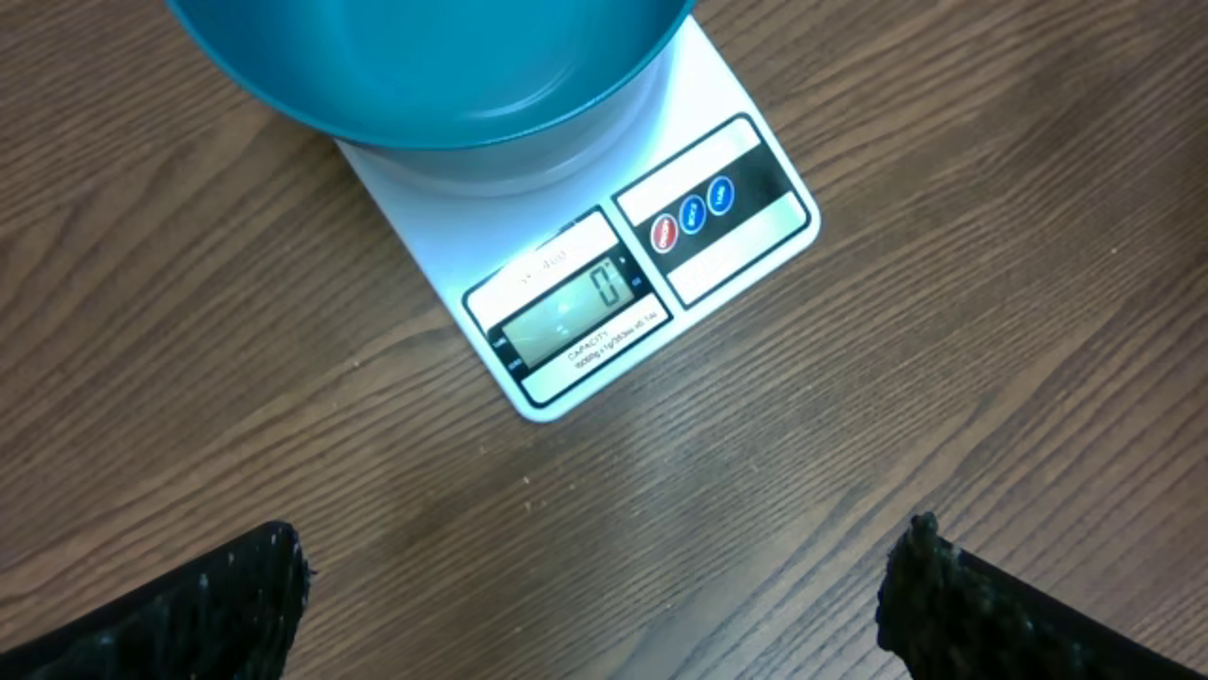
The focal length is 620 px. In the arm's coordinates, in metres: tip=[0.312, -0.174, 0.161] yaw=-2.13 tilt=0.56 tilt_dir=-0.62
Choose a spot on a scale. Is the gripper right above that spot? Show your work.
Scale: pixel (589, 229)
Going straight down, the gripper lands at: (586, 461)
Offset right in the image: about 0.000 m
Offset up in the image: about 0.094 m
Image right, in the arm's axes = (cos(yaw), sin(yaw)) = (cos(-2.13), sin(-2.13)) = (-0.531, -0.848)
Image up, in the arm's axes = (-sin(yaw), cos(yaw)) = (0.848, -0.531)
Move = offset right * image right + offset up * image up = 0.000 * (-0.531, -0.848) + 0.094 * (0.848, -0.531) = (0.080, -0.050) m
New position = tip + move = (0.312, -0.174) + (0.080, -0.050) = (0.392, -0.224) m
Distance to move = sqrt(0.080^2 + (-0.050)^2) = 0.094 m
Lined up (within 0.02 m)? 0.094 >= 0.02, so no
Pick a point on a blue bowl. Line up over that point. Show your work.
Blue bowl: pixel (404, 74)
Going straight down, the gripper lands at: (586, 461)
Offset right in the image: about -0.072 m
Offset up in the image: about 0.147 m
Image right, in the arm's axes = (cos(yaw), sin(yaw)) = (cos(-2.13), sin(-2.13)) = (-0.531, -0.848)
Image up, in the arm's axes = (-sin(yaw), cos(yaw)) = (0.848, -0.531)
Move = offset right * image right + offset up * image up = -0.072 * (-0.531, -0.848) + 0.147 * (0.848, -0.531) = (0.163, -0.017) m
New position = tip + move = (0.312, -0.174) + (0.163, -0.017) = (0.475, -0.191) m
Distance to move = sqrt(0.163^2 + (-0.017)^2) = 0.164 m
Lined up already (within 0.02 m)? 0.164 >= 0.02, so no
